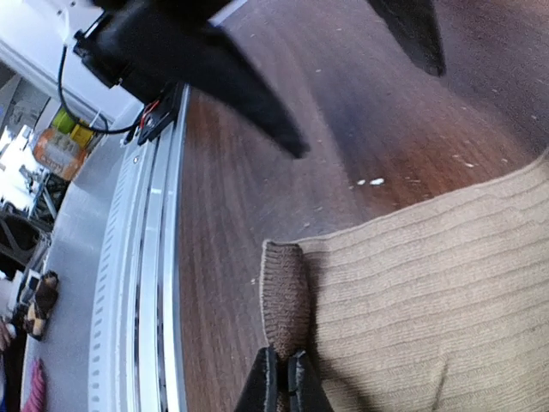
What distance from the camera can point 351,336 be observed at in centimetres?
9.0

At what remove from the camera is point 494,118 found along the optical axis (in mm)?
90

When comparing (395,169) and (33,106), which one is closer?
(395,169)

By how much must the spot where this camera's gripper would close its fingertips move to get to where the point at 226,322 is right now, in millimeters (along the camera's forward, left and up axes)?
(36, 26, -1)

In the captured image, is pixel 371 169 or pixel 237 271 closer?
pixel 371 169

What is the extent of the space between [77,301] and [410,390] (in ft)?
1.074

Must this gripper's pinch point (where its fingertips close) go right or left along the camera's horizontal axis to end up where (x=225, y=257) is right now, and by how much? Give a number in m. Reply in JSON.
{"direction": "left", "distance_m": 0.029}

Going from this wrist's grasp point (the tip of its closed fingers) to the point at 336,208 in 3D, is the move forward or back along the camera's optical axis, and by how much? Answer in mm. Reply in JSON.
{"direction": "forward", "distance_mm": 28}

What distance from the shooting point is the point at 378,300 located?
0.091m

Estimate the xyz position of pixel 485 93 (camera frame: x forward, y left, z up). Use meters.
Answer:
(0.096, -0.088, 0.047)

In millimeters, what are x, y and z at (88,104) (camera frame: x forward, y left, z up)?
(539, 433, 227)

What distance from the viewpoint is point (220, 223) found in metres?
0.164

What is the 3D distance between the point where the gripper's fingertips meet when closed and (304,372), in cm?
2.2

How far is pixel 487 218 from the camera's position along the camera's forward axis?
7.9 cm

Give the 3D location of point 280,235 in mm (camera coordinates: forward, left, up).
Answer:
(132, -1, -14)

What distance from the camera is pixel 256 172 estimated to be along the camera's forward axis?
164 millimetres

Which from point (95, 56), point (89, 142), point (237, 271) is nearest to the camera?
point (237, 271)

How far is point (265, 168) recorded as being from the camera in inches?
6.32

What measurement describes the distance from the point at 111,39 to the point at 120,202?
0.256 m

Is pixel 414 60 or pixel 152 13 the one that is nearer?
pixel 152 13

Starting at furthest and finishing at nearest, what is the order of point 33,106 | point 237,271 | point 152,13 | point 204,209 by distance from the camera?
point 33,106 > point 204,209 > point 237,271 > point 152,13

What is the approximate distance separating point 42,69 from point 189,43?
2.204ft

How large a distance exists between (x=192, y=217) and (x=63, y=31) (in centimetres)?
28.0

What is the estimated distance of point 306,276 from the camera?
113 millimetres

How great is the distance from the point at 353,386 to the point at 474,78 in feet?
0.440

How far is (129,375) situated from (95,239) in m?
0.197

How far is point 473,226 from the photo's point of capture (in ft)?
0.268
